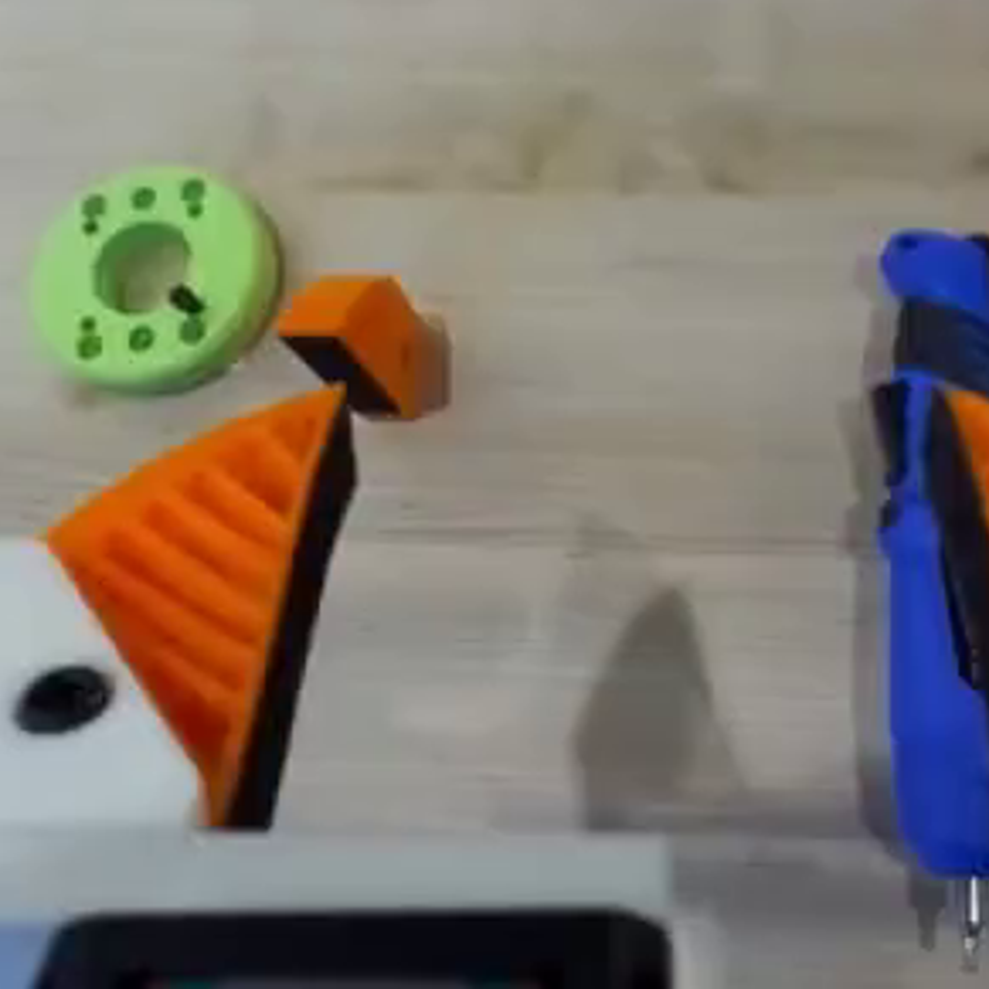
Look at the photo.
The lime-green disc measures 91 mm across.
